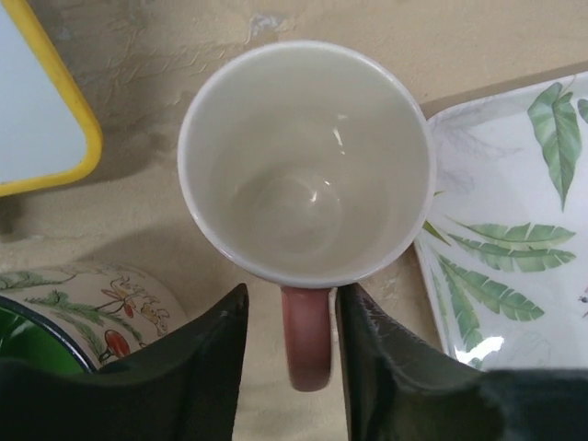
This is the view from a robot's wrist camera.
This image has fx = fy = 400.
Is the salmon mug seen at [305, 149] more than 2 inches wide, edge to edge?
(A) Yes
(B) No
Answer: A
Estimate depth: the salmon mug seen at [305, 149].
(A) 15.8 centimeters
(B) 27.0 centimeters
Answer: A
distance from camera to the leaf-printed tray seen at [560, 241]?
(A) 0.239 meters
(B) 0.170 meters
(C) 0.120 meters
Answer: A
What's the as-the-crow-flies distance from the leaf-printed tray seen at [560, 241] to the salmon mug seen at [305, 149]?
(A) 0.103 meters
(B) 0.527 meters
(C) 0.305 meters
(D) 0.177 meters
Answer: D
